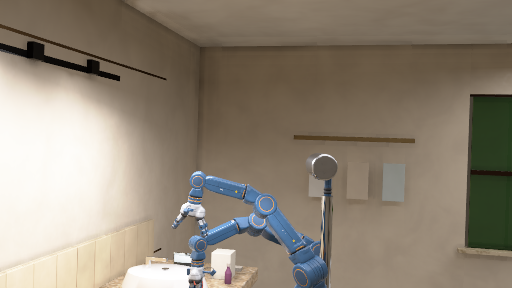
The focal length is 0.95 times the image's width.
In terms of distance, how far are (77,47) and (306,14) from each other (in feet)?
4.974

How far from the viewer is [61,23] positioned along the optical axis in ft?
8.247

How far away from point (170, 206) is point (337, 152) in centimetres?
153.0

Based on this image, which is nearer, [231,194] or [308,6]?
[231,194]

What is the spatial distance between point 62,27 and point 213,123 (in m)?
2.188

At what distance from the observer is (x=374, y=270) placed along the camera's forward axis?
427.0cm

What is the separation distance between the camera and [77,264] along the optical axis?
8.721ft

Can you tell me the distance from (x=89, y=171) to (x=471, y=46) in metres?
3.207

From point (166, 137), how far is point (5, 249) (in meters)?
1.850

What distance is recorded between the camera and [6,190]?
7.103 ft

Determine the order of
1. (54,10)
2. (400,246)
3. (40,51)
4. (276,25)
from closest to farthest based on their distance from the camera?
(40,51)
(54,10)
(276,25)
(400,246)

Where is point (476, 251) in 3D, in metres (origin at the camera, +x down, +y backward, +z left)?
(0.888, -4.026, -1.821)

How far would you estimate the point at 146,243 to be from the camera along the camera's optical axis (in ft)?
11.506

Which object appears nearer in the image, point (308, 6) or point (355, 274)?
point (308, 6)

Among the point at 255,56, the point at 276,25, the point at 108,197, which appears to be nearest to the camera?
the point at 108,197

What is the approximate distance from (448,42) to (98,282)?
128.41 inches

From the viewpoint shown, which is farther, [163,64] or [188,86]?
[188,86]

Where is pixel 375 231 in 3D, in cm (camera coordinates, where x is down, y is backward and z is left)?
(76.6, -426.8, -104.6)

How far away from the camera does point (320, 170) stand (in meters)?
2.102

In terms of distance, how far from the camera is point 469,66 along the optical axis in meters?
4.101

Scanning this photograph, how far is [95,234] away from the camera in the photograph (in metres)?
2.904

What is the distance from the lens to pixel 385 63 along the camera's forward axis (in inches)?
167.25

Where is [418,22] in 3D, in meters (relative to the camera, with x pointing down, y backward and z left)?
(-0.857, -3.439, -1.146)
